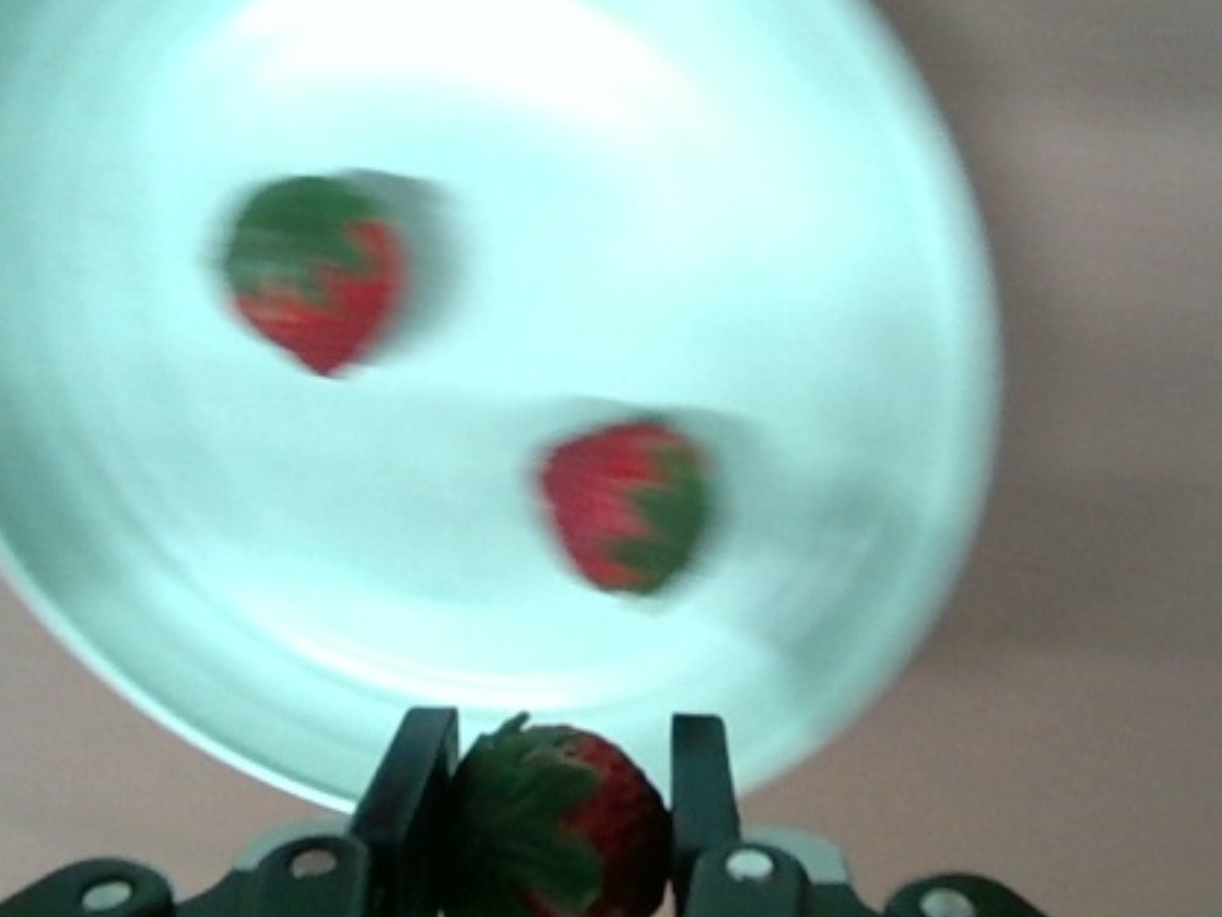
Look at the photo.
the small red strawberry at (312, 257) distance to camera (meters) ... 0.186
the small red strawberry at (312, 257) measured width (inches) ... 1.2
